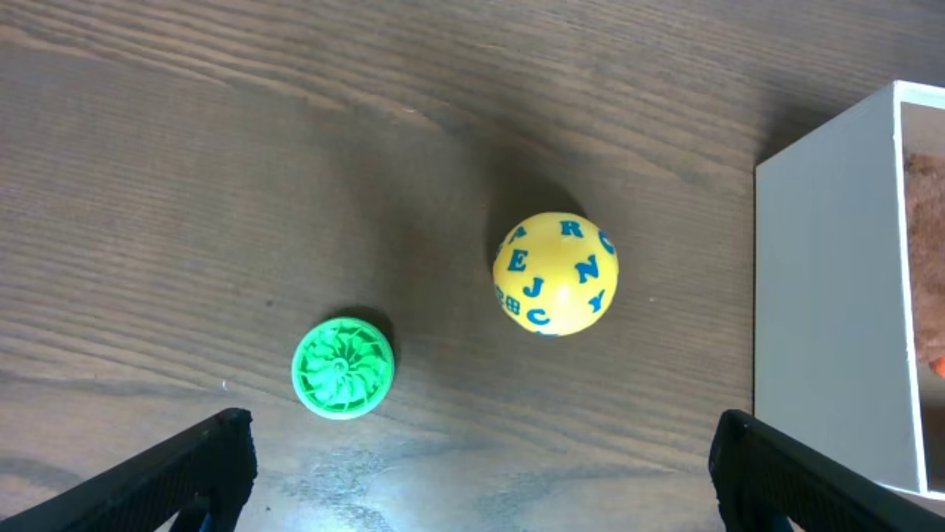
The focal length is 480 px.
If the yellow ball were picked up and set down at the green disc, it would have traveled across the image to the left.
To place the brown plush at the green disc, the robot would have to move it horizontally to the left in the image.
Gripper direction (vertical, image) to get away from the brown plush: down.
